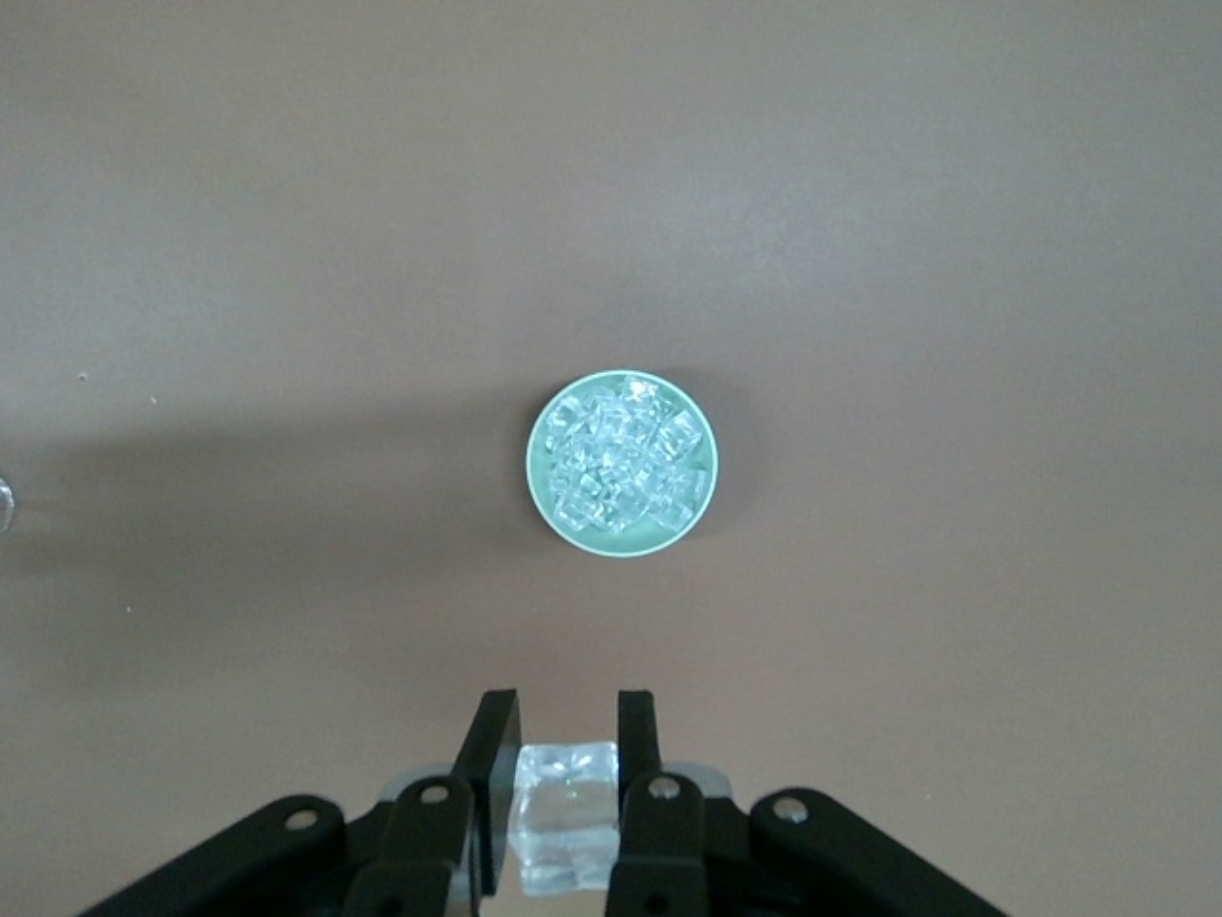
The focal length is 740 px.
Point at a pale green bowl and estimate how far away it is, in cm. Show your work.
Pixel: (623, 463)
Edge pixels: (526, 464), (718, 464)
Size in the image = 718 - 526 = 192 px
Real size ≈ 13.6 cm
Distance from the camera = focal length × real size / size in the image = 740 × 13.6 / 192 = 52.4 cm
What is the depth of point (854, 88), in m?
0.512
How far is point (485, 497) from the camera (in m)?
0.582
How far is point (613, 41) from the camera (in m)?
0.509
